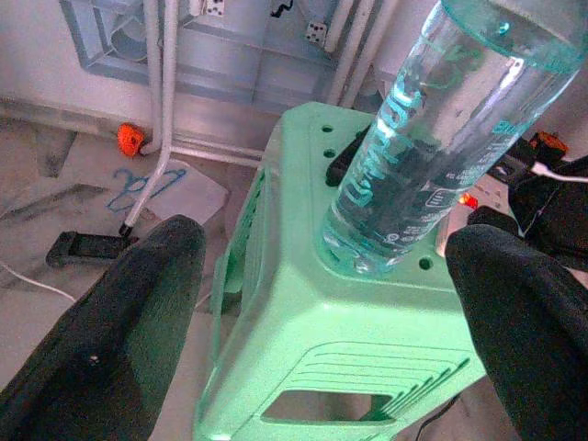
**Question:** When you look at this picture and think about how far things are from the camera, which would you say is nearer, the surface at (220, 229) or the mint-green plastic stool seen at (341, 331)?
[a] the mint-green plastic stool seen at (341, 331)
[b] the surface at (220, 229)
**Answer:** a

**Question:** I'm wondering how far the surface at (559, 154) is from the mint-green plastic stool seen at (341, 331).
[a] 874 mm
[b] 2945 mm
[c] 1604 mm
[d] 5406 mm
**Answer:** a

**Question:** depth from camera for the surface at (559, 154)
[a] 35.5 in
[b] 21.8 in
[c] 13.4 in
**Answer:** a

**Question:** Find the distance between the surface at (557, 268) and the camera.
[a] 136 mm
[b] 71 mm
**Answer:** b

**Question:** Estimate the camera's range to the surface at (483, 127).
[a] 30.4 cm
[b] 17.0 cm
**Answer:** b

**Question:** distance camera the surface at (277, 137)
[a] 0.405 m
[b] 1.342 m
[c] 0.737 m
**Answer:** a

